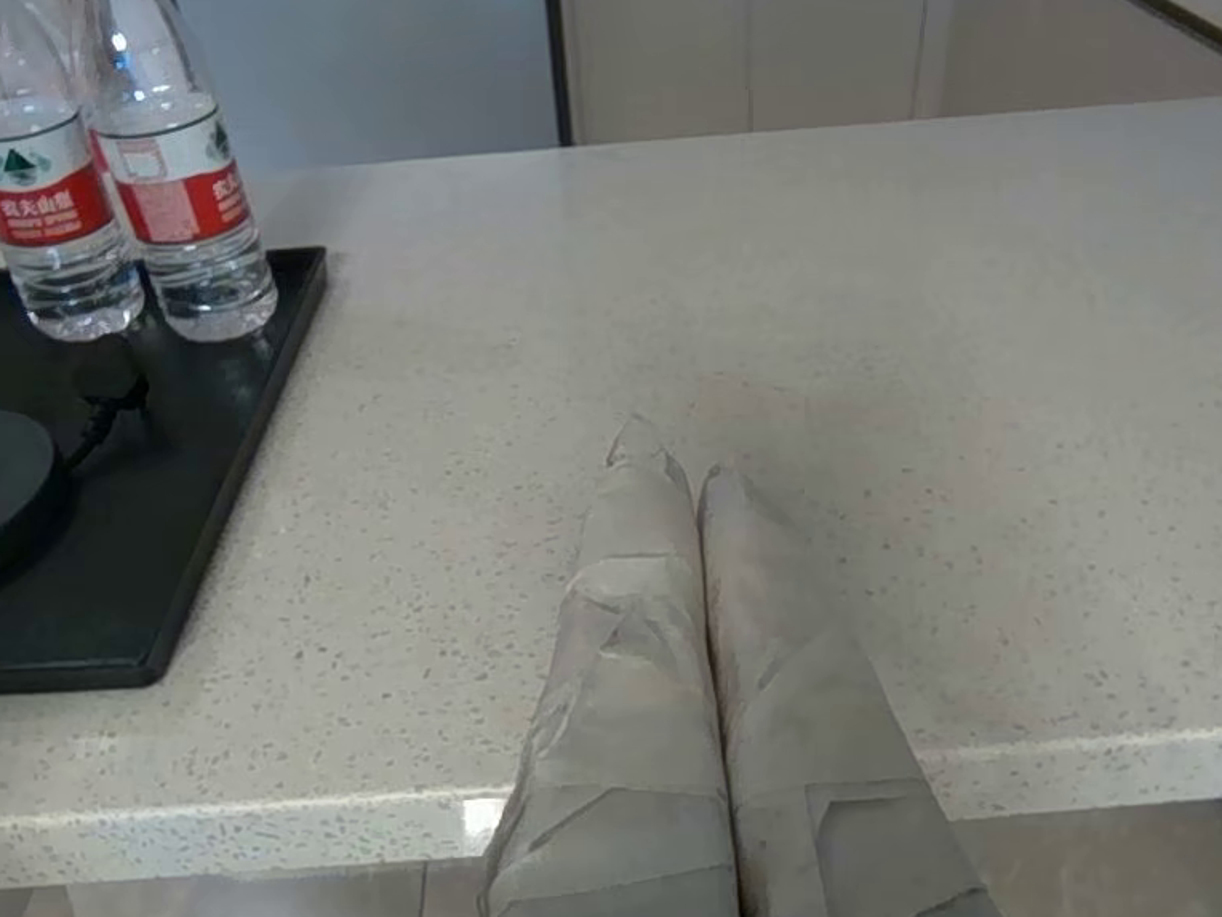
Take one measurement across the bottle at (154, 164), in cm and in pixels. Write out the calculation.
Physical span ≈ 6.3 cm
Edges: (113, 180), (227, 138)
Apparent span = √((227 − 113)² + (180 − 138)²) = 121 px
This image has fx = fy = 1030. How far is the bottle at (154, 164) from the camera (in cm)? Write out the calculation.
Distance from the camera = focal length × physical span / apparent span = 1030 × 6.3 / 121 = 53.6 cm
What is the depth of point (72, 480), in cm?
49.1
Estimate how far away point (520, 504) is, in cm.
46.1
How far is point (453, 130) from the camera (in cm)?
182.3
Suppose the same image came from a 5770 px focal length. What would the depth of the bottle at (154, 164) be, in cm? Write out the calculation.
Distance from the camera = focal length × physical span / apparent span = 5770 × 6.3 / 121 = 300.4 cm
